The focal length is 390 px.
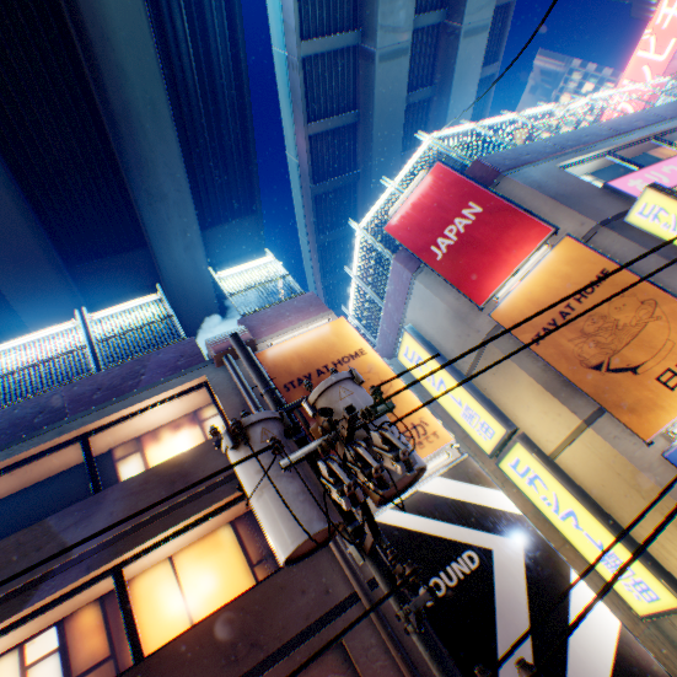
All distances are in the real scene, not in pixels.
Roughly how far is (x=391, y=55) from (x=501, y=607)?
22332mm

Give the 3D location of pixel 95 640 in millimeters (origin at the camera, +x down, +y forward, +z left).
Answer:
(5296, 6686, 4269)

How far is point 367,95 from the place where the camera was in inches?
817

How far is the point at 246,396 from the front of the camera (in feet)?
28.4

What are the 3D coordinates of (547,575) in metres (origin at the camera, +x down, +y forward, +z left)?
(4.05, 6.75, -3.55)

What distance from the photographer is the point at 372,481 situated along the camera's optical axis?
11.6 ft

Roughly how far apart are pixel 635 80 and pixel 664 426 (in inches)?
2268

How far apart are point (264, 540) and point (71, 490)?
4.42m

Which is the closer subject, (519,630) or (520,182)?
(519,630)

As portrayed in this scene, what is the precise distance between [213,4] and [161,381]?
55.1ft

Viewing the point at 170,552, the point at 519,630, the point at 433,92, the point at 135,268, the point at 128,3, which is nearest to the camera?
the point at 519,630

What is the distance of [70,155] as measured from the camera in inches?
669

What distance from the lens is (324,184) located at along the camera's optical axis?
78.5 feet

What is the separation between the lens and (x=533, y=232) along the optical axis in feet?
34.0

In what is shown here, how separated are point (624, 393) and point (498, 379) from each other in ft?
9.39

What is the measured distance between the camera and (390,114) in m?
21.6

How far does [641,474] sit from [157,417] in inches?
425

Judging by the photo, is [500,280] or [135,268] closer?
[500,280]

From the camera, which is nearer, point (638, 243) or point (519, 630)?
point (519, 630)

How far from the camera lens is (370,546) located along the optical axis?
4.50 m

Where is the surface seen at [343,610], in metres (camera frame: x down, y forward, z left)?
(4.46, 6.38, -0.07)

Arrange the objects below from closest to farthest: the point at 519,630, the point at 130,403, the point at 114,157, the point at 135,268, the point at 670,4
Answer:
the point at 519,630, the point at 130,403, the point at 114,157, the point at 135,268, the point at 670,4

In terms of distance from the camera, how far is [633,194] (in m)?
10.6
